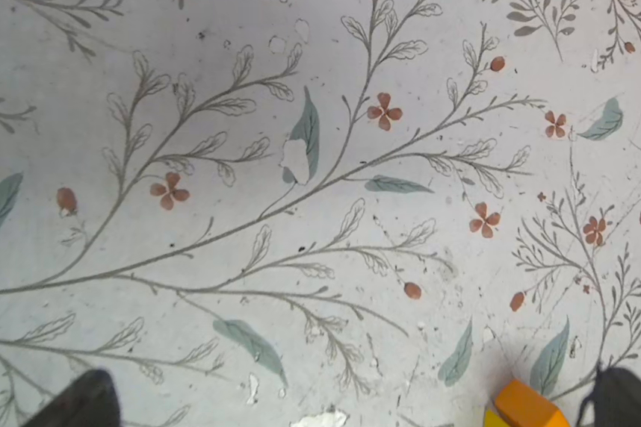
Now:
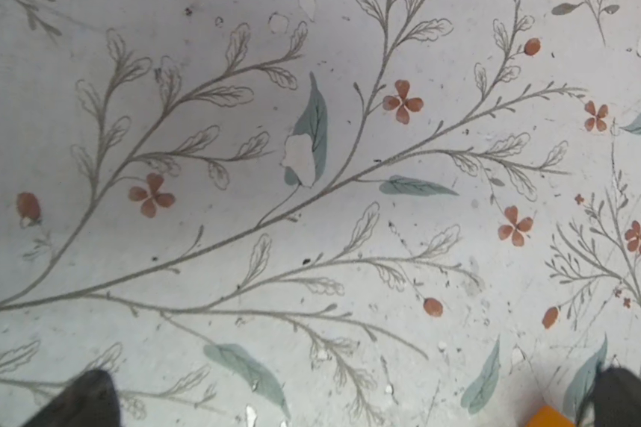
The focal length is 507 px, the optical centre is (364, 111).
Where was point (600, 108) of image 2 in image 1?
[559, 117]
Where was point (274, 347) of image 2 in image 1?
[274, 323]
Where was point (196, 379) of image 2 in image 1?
[207, 350]
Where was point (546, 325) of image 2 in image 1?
[513, 308]
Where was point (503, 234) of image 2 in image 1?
[474, 227]
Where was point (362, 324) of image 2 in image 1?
[350, 304]
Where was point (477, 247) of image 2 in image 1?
[451, 238]
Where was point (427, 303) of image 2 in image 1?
[407, 287]
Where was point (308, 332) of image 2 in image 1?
[303, 311]
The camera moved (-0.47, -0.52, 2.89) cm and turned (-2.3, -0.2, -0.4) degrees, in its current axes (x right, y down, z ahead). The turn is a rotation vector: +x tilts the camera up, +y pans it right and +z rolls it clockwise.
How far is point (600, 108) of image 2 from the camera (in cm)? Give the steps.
Same point in image 1: (559, 117)
Lens distortion: small
Without the rotation = (559, 117) rotated by (2.3, 0.2, 0.4) degrees = (561, 98)
Parallax in x = 561 - 600 = -39 px
Pixels from centre = 561 - 364 = 197 px
Depth = (focal length * move right - pixels from centre * move ahead) / parallax = (507 * (-0.47) - 197 * 2.89) / (-39) = (-238.29 - 569.33) / (-39) = -807.62 / (-39) = 20.7 cm
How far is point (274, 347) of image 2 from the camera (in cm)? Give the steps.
Same point in image 1: (274, 323)
Lens distortion: small, but non-square pixels can throw off triangulation
Depth by eye ~ 16.4 cm
